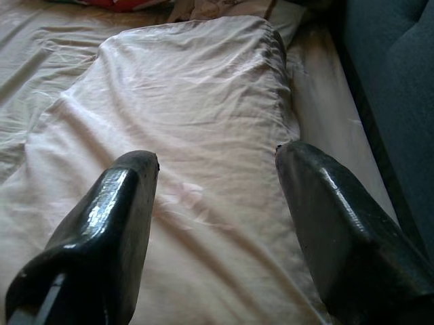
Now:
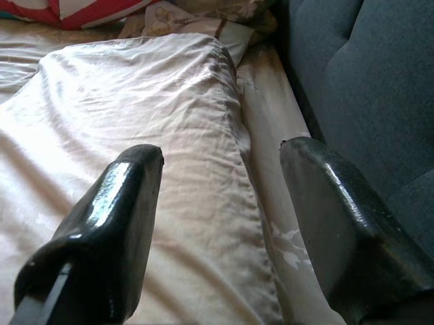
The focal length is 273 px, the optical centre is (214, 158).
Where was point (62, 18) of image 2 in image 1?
[115, 1]
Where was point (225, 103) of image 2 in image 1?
[276, 91]
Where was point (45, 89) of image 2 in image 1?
[107, 74]
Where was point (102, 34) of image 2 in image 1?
[153, 16]
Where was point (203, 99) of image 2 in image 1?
[255, 87]
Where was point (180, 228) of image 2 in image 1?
[236, 213]
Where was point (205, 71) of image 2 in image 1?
[257, 57]
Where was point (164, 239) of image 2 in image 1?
[222, 223]
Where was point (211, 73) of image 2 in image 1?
[263, 59]
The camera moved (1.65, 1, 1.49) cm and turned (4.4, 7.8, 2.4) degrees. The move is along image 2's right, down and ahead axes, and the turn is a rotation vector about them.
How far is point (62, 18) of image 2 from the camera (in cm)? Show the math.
In image 1: (115, 1)
Lens distortion: small
Corrected for the turn = (115, 1) rotated by (-4.4, -7.8, -2.4) degrees = (69, 24)
Parallax in x = 69 − 62 = 7 px, too small to triangulate
Depth by eye ≈ 80.5 cm
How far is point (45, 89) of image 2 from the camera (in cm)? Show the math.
In image 1: (107, 74)
Lens distortion: small
Corrected for the turn = (107, 74) rotated by (-4.4, -7.8, -2.4) degrees = (61, 97)
Parallax in x = 61 − 45 = 16 px
Pixels from centre = 61 − 214 = -153 px
Depth = (focal length × move right − pixels from centre × move ahead) / parallax = (273 × 1.65 − (-153) × 1.49) / 16 = (450.45 − (-227.97)) / 16 = 678.42 / 16 = 42.4 cm
